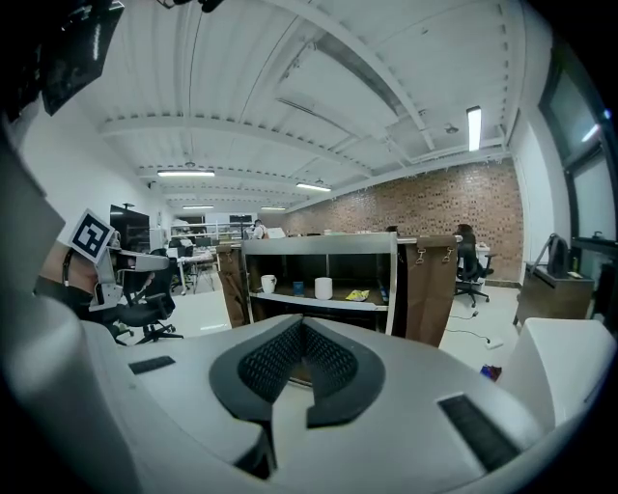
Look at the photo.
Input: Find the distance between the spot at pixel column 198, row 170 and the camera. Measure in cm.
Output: It's roughly 221.4 centimeters from the lens.
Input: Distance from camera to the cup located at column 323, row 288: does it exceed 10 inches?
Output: yes
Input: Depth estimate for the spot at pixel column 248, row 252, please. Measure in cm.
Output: 75.3 centimeters from the camera.
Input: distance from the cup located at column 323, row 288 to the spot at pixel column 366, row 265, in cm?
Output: Best guess: 44.7 centimeters.
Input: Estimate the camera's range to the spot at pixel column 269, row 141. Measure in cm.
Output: I'd say 204.7 centimeters.
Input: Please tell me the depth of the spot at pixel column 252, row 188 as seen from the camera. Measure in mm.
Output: 4621 millimeters, roughly.
